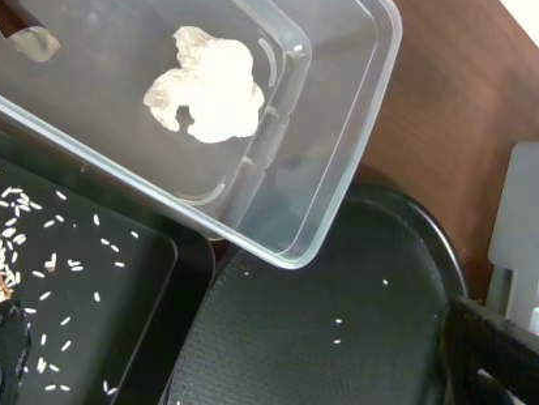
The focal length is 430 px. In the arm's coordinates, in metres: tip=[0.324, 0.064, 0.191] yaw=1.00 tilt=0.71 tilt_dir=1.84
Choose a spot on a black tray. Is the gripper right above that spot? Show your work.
Black tray: at (127, 331)
Where the gripper would land: (78, 235)
Gap right in the image ≈ 0.033 m
Gap up in the image ≈ -0.067 m
Image right, in the arm's axes = (cos(yaw), sin(yaw)) = (cos(1.00), sin(1.00)) = (0.540, 0.841)
Image up, in the arm's axes = (-sin(yaw), cos(yaw)) = (-0.841, 0.540)
Move = gap right × image right + gap up × image up = 0.033 × (0.540, 0.841) + (-0.067) × (-0.841, 0.540) = (0.074, -0.008) m
Target = tip + move = (0.324, 0.064) + (0.074, -0.008) = (0.398, 0.056) m
Length of the move = √(0.074² + (-0.008)²) = 0.074 m
Lined up (within 0.02 m)? 0.074 ≥ 0.02, so no
